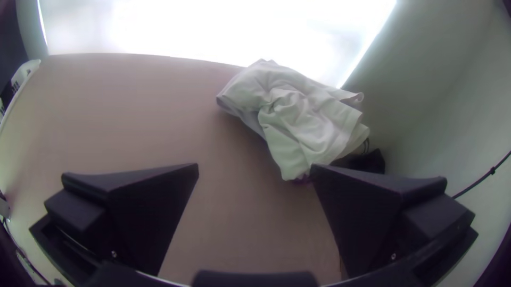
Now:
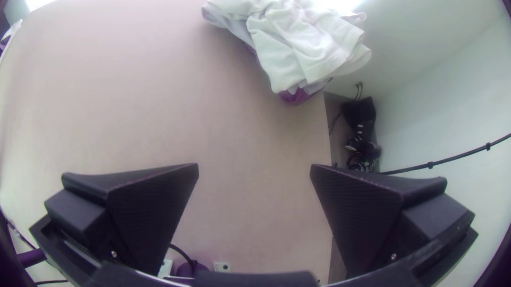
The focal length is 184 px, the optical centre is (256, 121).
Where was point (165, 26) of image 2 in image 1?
[183, 112]
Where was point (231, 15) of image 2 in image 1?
[244, 108]
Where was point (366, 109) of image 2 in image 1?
[375, 161]
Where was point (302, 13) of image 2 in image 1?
[306, 103]
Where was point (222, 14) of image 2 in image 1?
[235, 107]
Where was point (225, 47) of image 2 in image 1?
[239, 135]
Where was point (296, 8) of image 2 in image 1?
[301, 98]
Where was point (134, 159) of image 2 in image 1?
hidden
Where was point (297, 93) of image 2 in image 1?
[304, 178]
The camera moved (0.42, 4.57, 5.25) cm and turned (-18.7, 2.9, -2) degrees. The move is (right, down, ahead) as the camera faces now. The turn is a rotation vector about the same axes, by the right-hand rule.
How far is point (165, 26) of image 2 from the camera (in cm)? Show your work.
Match in image 1: (183, 112)
Lens distortion: too large to triangulate
Estimated depth ≈ 31.4 cm
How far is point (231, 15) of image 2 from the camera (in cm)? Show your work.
Match in image 1: (244, 108)
Lens distortion: too large to triangulate
Estimated depth ≈ 28.4 cm
